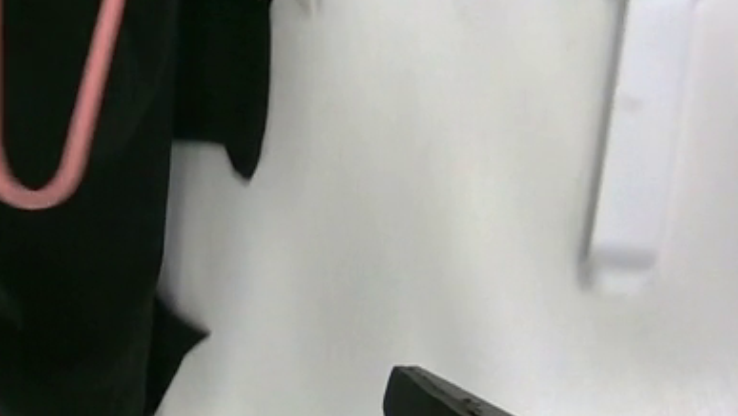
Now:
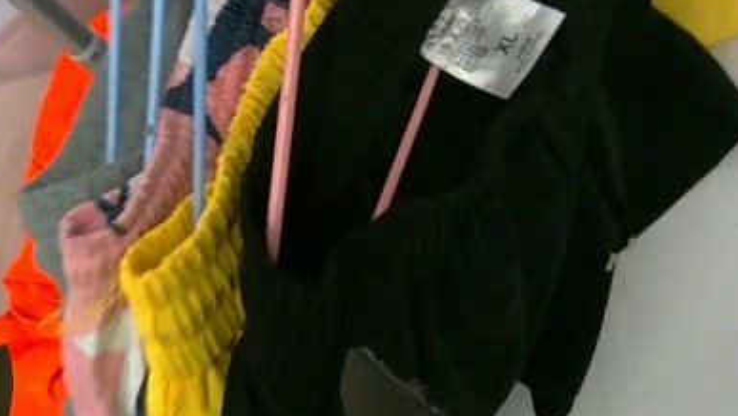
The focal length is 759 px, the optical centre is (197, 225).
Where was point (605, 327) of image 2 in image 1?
[277, 70]
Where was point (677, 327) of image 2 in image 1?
[337, 49]
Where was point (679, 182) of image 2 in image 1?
out of view
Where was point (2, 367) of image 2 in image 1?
on the gripper
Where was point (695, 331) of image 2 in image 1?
[352, 47]
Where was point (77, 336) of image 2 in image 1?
out of view
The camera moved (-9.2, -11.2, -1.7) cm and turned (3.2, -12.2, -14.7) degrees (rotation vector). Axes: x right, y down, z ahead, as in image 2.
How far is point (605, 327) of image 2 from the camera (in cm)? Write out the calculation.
Match in image 1: (277, 70)
Lens distortion: small
Corrected for the turn = (277, 70) rotated by (-3.2, 12.2, 14.7) degrees = (477, 154)
Shift in y = 154 − 327 = -173 px
Pixels from centre = 154 − 225 = -71 px
Depth = (focal length × move down − pixels from centre × move ahead) ÷ shift = (759 × (-11.2) − (-71) × (-1.7)) ÷ (-173) = (-8500.8 − 120.7) ÷ (-173) = -8621.5 ÷ (-173) = 49.8 cm
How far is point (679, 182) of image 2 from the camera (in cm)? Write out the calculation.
Match in image 1: out of view, so can't triangulate
Depth by eye ≈ 49.0 cm
